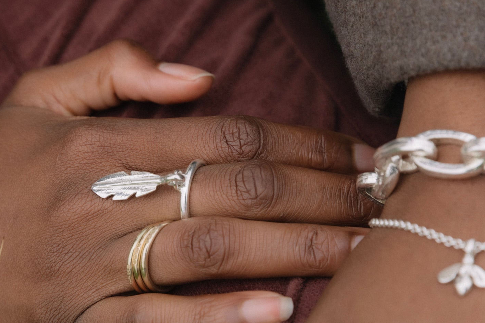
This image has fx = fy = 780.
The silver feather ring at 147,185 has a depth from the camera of 9.2 inches.
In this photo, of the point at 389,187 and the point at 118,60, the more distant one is the point at 118,60.
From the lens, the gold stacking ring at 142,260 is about 8.8 inches away.
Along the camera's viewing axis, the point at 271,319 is 8.5 inches out.
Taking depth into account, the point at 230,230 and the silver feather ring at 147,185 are 1.2 inches apart.
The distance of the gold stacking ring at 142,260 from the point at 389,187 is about 2.9 inches.
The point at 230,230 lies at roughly 8.8 inches from the camera.
